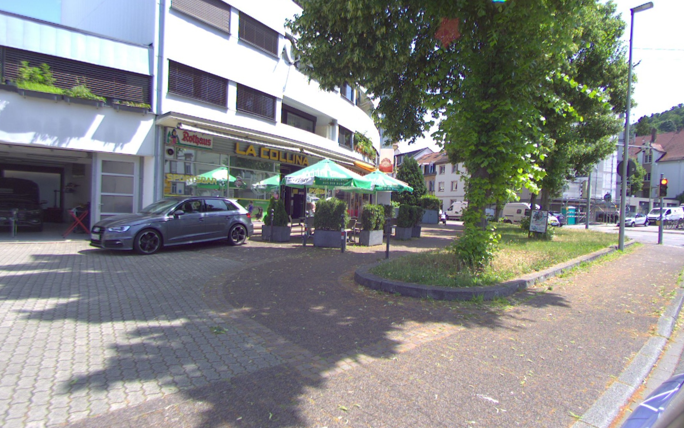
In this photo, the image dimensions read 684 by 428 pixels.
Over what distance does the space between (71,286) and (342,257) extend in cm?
563

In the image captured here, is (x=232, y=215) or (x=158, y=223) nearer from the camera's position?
(x=158, y=223)

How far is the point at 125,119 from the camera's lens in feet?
39.0

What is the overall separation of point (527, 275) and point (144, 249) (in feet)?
27.7

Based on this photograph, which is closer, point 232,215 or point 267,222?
point 232,215

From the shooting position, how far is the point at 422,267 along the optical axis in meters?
7.35

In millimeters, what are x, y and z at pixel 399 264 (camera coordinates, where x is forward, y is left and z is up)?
(7415, -1100, -923)

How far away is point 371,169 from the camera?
69.4ft

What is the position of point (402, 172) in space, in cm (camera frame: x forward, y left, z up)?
(3597, -562, 369)

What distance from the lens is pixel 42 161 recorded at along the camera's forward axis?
16.2 metres

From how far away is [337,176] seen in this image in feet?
41.5

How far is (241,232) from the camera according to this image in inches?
460

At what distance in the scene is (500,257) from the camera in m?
7.61

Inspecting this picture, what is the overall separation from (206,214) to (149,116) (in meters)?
4.14

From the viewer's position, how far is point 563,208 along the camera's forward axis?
46.5m

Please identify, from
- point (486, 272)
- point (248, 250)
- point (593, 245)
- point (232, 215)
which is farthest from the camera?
point (593, 245)

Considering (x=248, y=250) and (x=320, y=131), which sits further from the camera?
(x=320, y=131)

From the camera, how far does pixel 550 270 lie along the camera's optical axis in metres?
7.82

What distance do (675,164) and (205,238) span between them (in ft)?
260

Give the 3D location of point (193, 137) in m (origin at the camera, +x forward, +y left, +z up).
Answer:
(13.28, 5.10, 2.54)

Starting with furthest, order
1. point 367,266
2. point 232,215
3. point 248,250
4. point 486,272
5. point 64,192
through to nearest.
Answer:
point 64,192 → point 232,215 → point 248,250 → point 367,266 → point 486,272

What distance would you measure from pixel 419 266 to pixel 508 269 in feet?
5.44

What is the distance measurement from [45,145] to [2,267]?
5.60m
